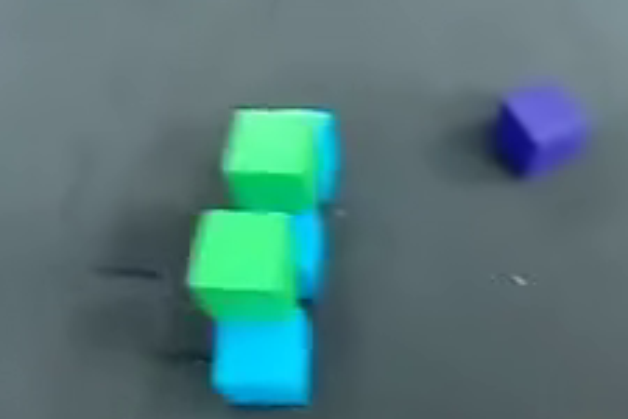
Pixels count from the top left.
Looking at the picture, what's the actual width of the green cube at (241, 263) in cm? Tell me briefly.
Around 3.4 cm, I'd say.

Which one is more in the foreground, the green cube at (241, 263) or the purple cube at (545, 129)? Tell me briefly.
The green cube is closer.

